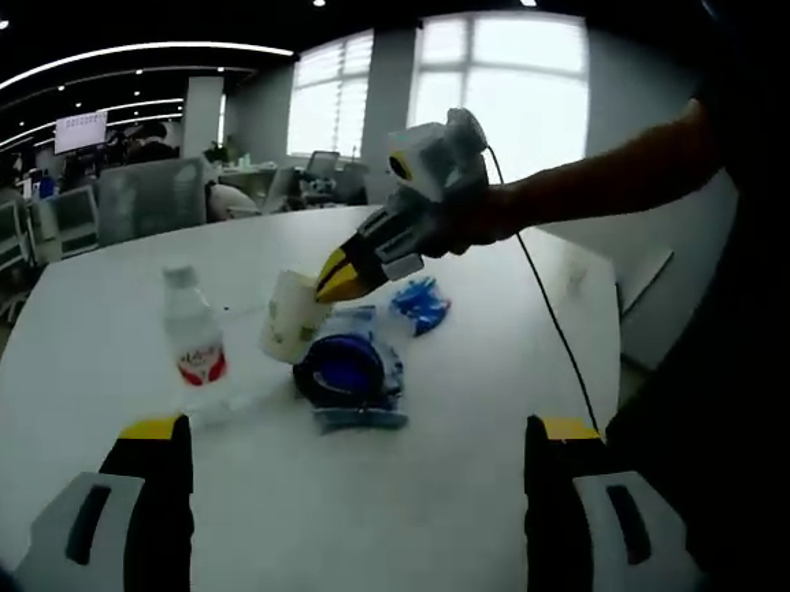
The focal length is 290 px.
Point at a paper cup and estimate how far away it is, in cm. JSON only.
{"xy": [288, 321], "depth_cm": 27.9}
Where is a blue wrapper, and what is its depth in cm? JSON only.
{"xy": [421, 302], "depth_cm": 52.3}
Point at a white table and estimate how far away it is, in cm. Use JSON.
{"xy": [441, 510], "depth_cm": 20.4}
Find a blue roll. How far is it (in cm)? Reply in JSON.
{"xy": [345, 367], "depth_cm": 35.9}
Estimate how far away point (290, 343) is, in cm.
28.8
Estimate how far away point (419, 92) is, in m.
2.597
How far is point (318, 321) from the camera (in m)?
0.289
